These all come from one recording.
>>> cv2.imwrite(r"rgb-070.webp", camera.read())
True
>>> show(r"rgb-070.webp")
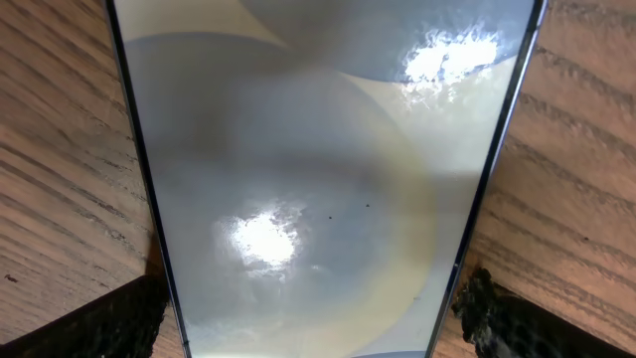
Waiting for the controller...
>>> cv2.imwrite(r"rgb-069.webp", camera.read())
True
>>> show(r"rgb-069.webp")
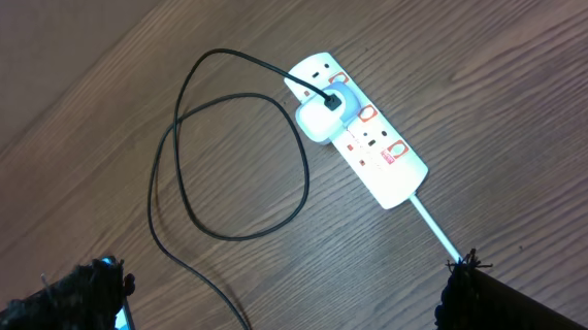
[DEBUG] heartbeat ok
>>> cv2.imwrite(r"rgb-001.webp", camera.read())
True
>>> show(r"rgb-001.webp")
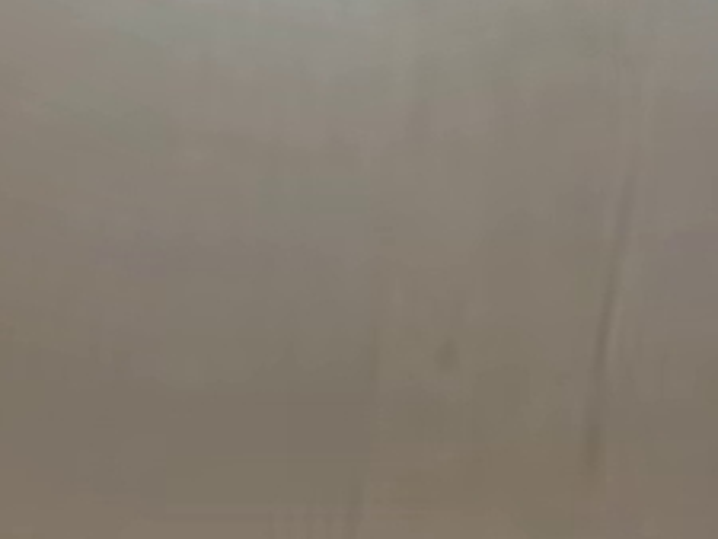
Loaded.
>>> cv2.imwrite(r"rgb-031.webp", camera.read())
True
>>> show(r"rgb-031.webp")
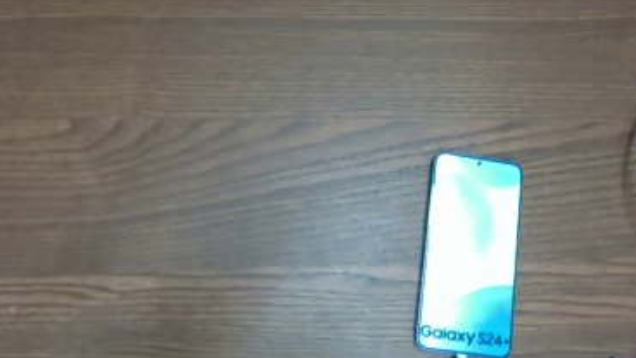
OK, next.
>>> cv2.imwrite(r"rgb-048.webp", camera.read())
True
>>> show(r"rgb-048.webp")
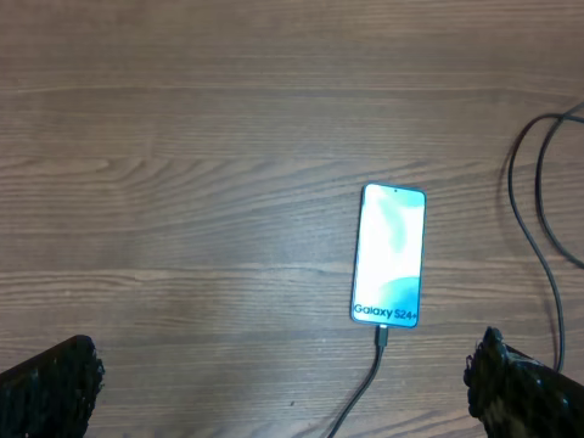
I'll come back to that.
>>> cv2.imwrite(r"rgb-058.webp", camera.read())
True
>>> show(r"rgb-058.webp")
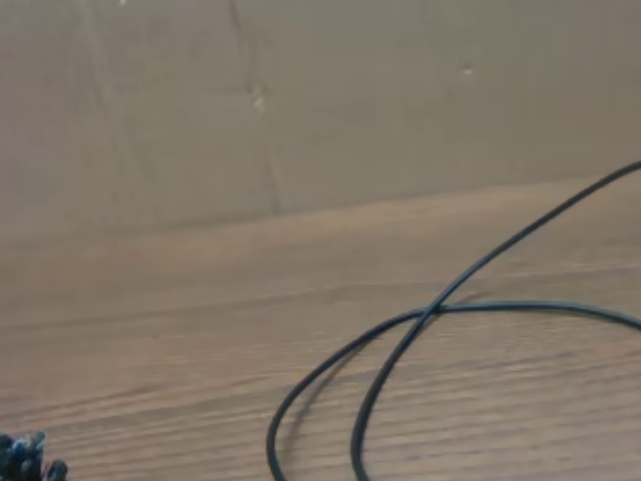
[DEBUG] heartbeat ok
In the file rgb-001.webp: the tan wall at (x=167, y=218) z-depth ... 61.5 cm
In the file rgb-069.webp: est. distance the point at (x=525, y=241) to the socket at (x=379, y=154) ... 17.3 cm
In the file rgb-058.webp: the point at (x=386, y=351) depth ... 42.5 cm
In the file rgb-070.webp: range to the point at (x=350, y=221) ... 7.9 cm
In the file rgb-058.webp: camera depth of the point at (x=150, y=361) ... 47.5 cm
